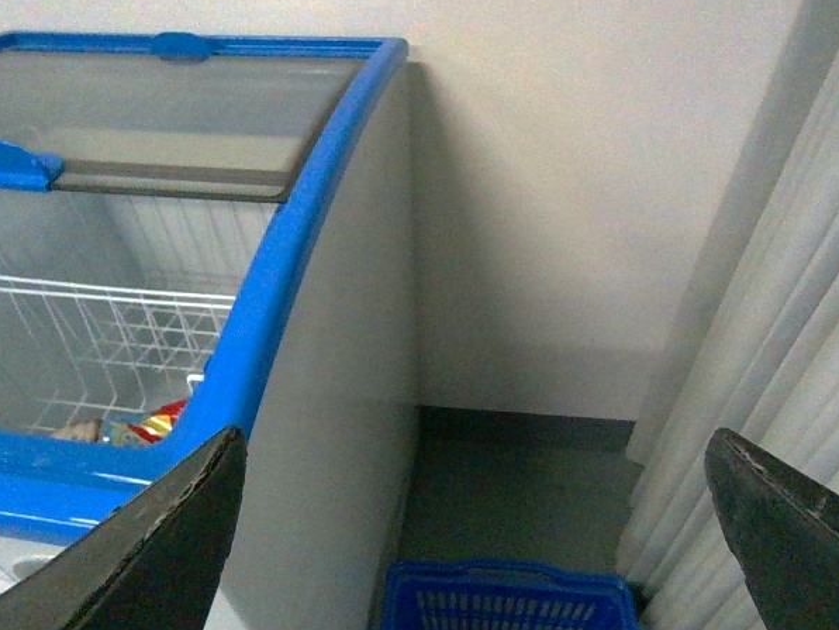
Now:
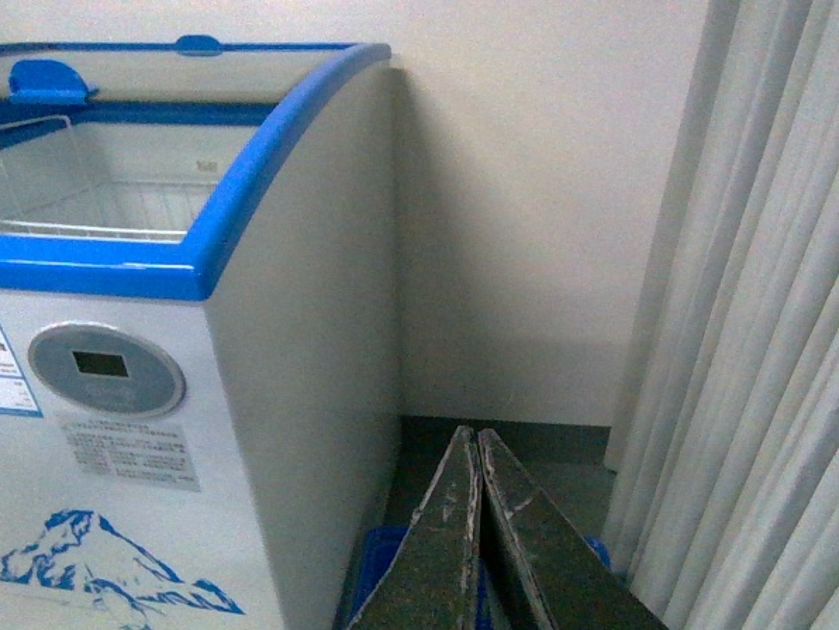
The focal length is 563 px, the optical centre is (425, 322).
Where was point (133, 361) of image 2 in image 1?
hidden
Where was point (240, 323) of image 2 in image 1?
[248, 533]
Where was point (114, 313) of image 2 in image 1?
hidden
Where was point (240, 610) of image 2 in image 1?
out of view
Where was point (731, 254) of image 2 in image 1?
[799, 331]
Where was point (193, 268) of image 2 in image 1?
hidden
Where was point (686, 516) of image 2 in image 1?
[718, 579]
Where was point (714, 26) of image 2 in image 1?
[804, 27]
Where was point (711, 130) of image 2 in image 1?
[788, 171]
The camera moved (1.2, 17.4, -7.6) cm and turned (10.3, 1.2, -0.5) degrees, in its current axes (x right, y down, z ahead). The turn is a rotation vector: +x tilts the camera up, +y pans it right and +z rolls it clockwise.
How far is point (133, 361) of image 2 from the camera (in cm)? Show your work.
Match in image 1: hidden, so can't triangulate
Depth ≈ 34.9 cm
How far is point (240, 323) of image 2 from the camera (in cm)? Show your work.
Match in image 1: (248, 533)
Lens distortion: small
With the camera's turn undone = (248, 533) rotated by (-10.3, -1.2, 0.5) degrees = (216, 659)
Parallax in y = 659 − 323 = 336 px
Pixels from centre = 659 − 322 = 337 px
Depth = (focal length × move down − pixels from centre × move ahead) / parallax = (563 × 17.4 − 337 × (-7.6)) / 336 = (9796.2 − (-2561.2)) / 336 = 12357.4 / 336 = 36.8 cm
